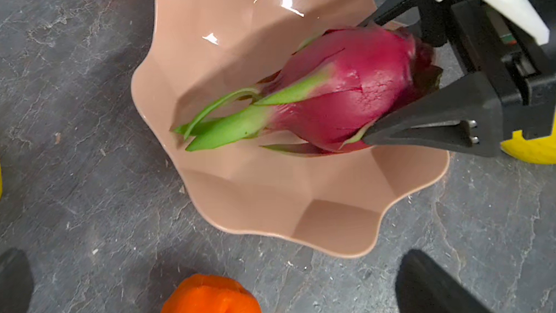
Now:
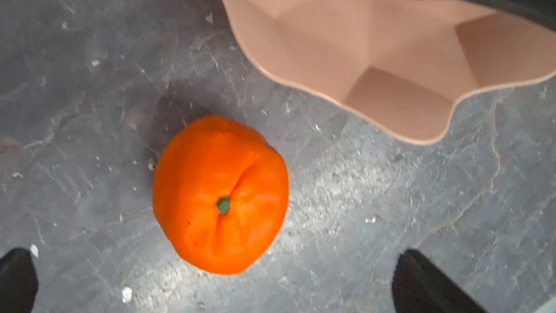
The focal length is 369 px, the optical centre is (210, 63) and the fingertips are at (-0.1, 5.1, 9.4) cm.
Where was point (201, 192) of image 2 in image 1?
out of view
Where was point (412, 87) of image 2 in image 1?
[348, 209]
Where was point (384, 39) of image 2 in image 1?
[320, 175]
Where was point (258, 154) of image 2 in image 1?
[231, 298]
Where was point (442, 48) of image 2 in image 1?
[366, 174]
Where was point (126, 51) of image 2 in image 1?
[119, 235]
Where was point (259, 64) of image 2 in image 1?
[216, 223]
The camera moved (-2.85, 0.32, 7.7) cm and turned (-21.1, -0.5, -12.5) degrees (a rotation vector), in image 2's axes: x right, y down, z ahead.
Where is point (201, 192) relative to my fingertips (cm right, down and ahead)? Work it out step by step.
In image 1: out of view, so can't triangulate
Depth ≈ 17.0 cm
Right of the camera ≈ -0.4 cm
Down from the camera ≈ 5.6 cm
Offset = (right, down, depth) - fingertips = (-0.4, 5.6, 17.0) - (-0.1, 5.1, 9.4) = (-0.3, 0.5, 7.6) cm
Between the fingers? no
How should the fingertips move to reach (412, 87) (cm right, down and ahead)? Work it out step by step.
In image 1: (348, 209)
Lens distortion: small
With the camera's turn undone = (348, 209) rotated by (21.1, 0.5, 12.5) degrees = (322, 91)
Parallax in x = 322 - 412 = -90 px
Pixels from centre = 322 - 210 = 112 px
Depth = (focal length · move right - pixels from centre · move ahead) / parallax = (369 · (-2.85) - 112 · 7.7) / (-90) = (-1051.65 - 862.4) / (-90) = -1914.05 / (-90) = 21.3 cm
Right of the camera = (x - centre x) · depth / focal length = (412 - 210) · 21.3 / 369 = 11.7 cm
Down from the camera = (y - centre y) · depth / focal length = (87 - 63) · 21.3 / 369 = 1.4 cm
Offset = (right, down, depth) - fingertips = (11.7, 1.4, 21.3) - (-0.1, 5.1, 9.4) = (11.8, -3.7, 11.9) cm
Between the fingers? no
